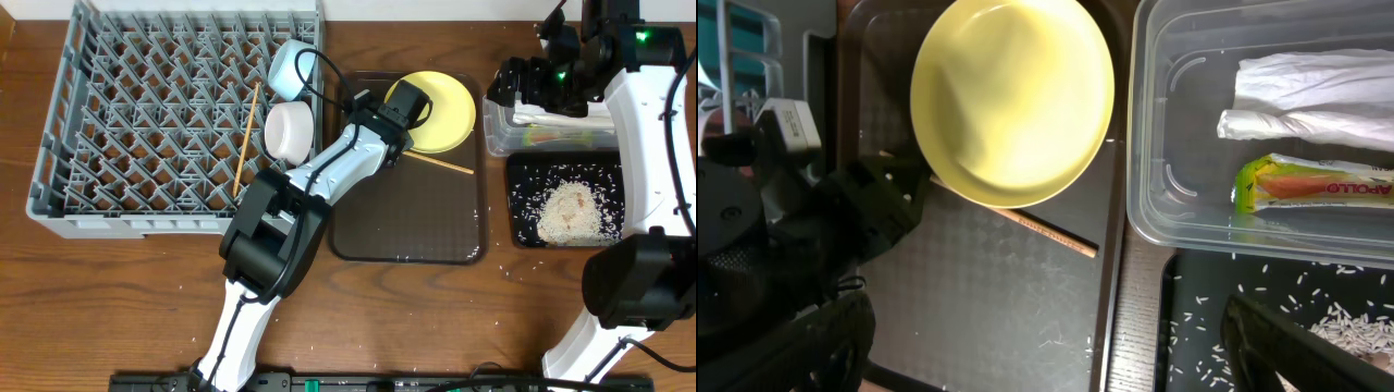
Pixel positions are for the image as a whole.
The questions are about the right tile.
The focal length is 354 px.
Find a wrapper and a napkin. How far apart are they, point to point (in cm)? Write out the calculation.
Wrapper: at (1318, 186), depth ≈ 22.1 cm
Napkin: at (1318, 99), depth ≈ 22.0 cm
Offset in the image plane ≈ 5.6 cm
Depth offset = 22.1 - 22.0 = 0.1 cm
Distance = √(offset in the image plane² + depth offset²) = √(5.6² + 0.1²) = 5.6 cm
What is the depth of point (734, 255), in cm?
14.8
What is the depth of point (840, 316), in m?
0.085
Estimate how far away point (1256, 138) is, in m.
0.229
